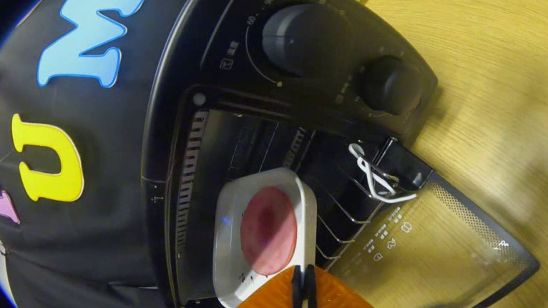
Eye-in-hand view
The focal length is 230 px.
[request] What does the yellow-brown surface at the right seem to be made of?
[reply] It seems to be made of wood, or something with a wood-grain finish.
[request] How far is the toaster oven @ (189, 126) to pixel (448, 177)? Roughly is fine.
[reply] 17 cm
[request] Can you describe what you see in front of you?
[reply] I see a black toaster oven, turned sideways in my view, with its door open on a wood-grain surface. A white dish holding something round and pinkish-red is at the oven's opening, near the orange tips at the bottom edge of the view. Colorful letters, including a blue M and a yellow U, are on a dark surface to the left.
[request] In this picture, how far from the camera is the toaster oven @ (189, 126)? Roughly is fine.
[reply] 10 cm
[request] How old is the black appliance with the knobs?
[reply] I can't tell from the photo.
